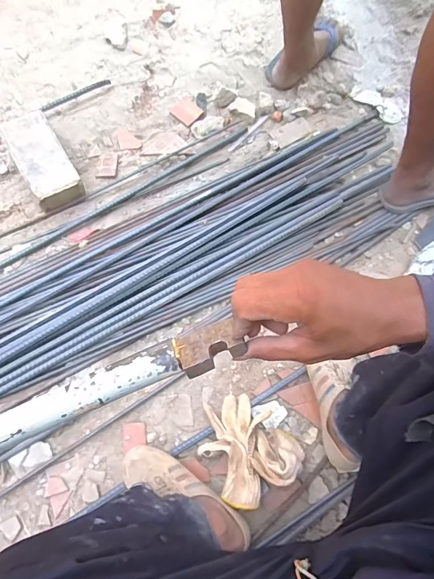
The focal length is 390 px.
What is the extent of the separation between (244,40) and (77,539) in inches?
47.06

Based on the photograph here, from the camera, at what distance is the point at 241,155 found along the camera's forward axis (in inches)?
38.62

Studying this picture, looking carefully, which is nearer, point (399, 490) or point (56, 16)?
point (399, 490)

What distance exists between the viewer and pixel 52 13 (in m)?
1.16

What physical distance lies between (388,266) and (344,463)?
42.8 centimetres

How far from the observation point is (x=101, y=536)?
0.41 metres

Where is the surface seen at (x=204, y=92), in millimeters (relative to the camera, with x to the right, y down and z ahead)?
(-32, -520, 1028)

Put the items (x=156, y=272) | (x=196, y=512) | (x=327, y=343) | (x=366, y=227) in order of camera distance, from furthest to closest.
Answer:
1. (x=366, y=227)
2. (x=156, y=272)
3. (x=196, y=512)
4. (x=327, y=343)

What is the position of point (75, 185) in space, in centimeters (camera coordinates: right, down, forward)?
(-31.5, -23.3, 87.0)

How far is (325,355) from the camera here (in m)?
0.29

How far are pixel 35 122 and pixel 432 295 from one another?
0.94 metres

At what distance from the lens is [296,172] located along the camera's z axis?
0.92 meters

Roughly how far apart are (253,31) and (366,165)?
0.52 meters

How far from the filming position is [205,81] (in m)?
1.04

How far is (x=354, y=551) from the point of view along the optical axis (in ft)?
1.26

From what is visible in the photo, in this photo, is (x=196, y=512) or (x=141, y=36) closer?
(x=196, y=512)

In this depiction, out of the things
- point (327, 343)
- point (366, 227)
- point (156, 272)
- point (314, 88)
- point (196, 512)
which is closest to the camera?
point (327, 343)

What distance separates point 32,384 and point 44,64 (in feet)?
2.83

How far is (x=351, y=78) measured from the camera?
1.07 m

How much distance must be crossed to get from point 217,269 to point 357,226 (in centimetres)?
34.5

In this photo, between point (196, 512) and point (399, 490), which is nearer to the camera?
point (399, 490)

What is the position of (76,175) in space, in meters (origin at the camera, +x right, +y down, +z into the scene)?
(-0.313, -0.253, 0.870)

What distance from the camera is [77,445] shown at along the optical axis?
0.73 metres
